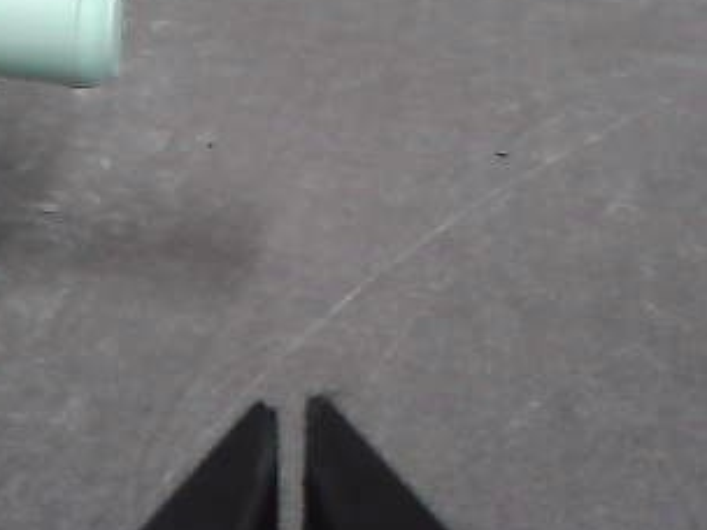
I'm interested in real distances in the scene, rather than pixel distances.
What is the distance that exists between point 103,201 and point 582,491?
0.657ft

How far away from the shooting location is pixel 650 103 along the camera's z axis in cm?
52.6

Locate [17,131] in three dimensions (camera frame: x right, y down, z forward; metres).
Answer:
(-0.139, -0.055, 0.423)

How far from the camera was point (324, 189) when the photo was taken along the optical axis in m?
0.419

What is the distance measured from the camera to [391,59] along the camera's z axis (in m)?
0.532

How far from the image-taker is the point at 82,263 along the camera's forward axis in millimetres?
356

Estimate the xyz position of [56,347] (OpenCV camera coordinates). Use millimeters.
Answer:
(-91, 26, 321)

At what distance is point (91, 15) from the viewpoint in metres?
0.247

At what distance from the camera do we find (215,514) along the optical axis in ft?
0.309

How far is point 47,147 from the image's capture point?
416 millimetres

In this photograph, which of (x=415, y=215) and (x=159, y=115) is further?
(x=159, y=115)

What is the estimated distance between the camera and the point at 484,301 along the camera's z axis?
37.1 cm

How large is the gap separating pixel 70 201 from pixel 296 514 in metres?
0.166

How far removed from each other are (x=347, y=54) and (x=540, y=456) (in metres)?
0.278

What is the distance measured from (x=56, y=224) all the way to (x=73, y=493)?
0.417 ft

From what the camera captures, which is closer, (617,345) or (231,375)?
(231,375)
